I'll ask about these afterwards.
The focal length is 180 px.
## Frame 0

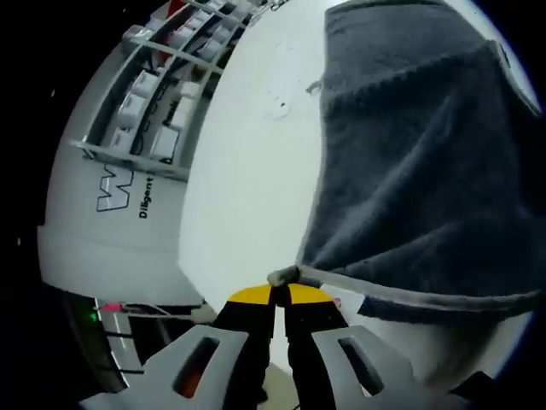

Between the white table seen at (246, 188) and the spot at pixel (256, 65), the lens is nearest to the white table seen at (246, 188).
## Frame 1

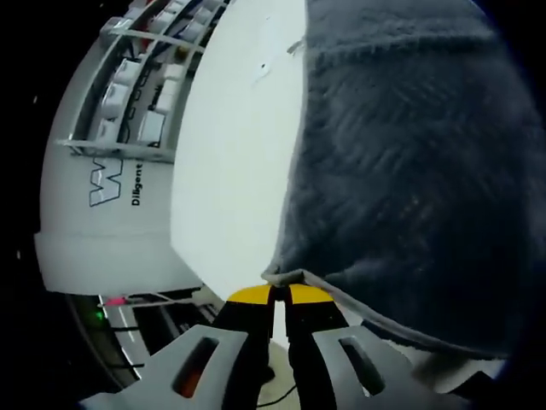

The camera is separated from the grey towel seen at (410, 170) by 113 mm.
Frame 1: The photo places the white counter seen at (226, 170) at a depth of 348 mm.
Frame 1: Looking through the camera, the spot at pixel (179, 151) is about 671 mm away.
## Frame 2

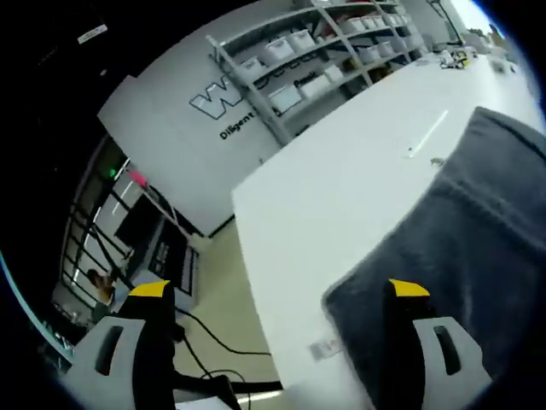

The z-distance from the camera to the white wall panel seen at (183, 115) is 1948 mm.
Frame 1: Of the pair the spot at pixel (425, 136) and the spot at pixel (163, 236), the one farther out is the spot at pixel (163, 236).
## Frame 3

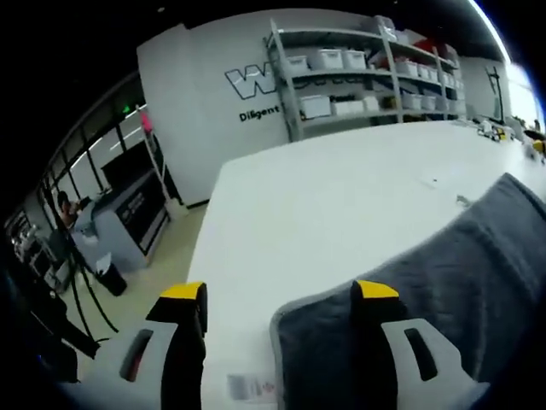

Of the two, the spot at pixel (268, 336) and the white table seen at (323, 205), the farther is the white table seen at (323, 205).
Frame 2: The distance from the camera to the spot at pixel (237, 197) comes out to 769 mm.
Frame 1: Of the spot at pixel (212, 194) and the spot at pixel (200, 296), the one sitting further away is the spot at pixel (200, 296).
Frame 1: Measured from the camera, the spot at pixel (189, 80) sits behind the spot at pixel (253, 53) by 1722 mm.
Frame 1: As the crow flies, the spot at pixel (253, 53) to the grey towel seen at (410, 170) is 422 mm.
